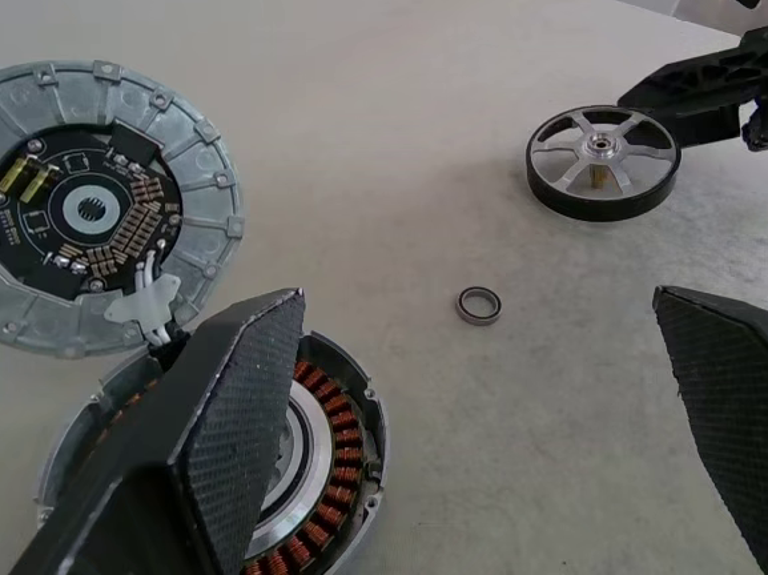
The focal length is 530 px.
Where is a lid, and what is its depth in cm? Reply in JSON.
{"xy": [120, 208], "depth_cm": 14.9}
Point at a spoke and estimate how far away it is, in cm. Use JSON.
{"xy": [638, 149], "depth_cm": 27.2}
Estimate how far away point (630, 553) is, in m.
0.155
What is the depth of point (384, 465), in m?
0.144
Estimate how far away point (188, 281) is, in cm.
15.4
